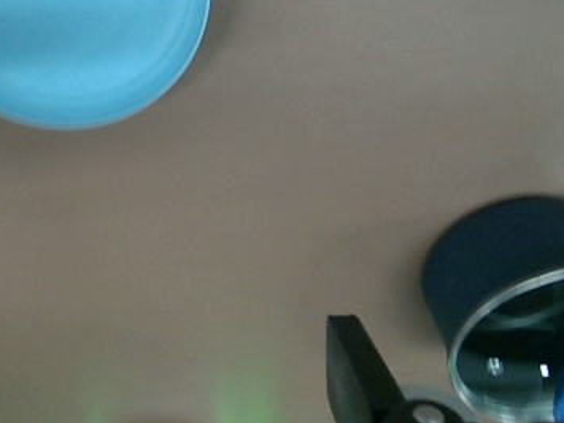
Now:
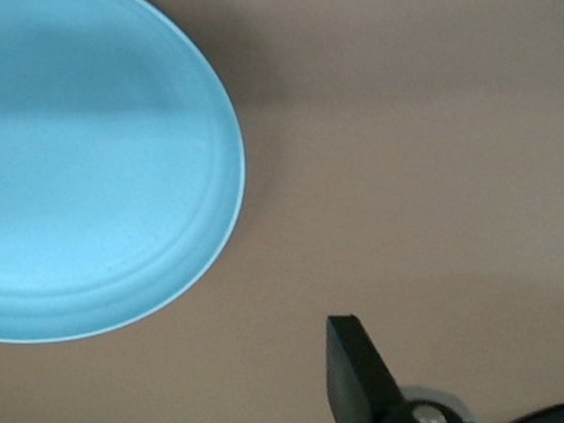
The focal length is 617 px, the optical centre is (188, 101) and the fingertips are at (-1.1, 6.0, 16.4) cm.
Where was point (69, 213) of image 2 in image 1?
[97, 37]
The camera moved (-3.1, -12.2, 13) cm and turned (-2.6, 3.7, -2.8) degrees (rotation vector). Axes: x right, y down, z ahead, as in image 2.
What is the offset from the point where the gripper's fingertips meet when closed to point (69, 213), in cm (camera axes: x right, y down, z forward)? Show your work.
Match in image 1: (97, 37)
Lens distortion: small
Without the rotation = (97, 37) rotated by (2.6, -3.7, 2.8) degrees = (59, 2)
Parallax in y = 2 − 213 = -211 px
Pixels from centre = 2 − 101 = -99 px
Depth = (focal length × move down − pixels from centre × move ahead) / parallax = (617 × (-12.2) − (-99) × 13) / (-211) = (-7527.4 − (-1287)) / (-211) = -6240.4 / (-211) = 29.6 cm
Right of the camera = (x − centre x) × depth / focal length = (69 − 188) × 29.6 / 617 = -5.7 cm
Down from the camera = (y − centre y) × depth / focal length = (213 − 101) × 29.6 / 617 = 5.4 cm
Offset = (right, down, depth) − fingertips = (-5.7, 5.4, 29.6) − (-1.1, 6.0, 16.4) = (-4.6, -0.6, 13.2) cm
Is that point where the fingertips would close? no
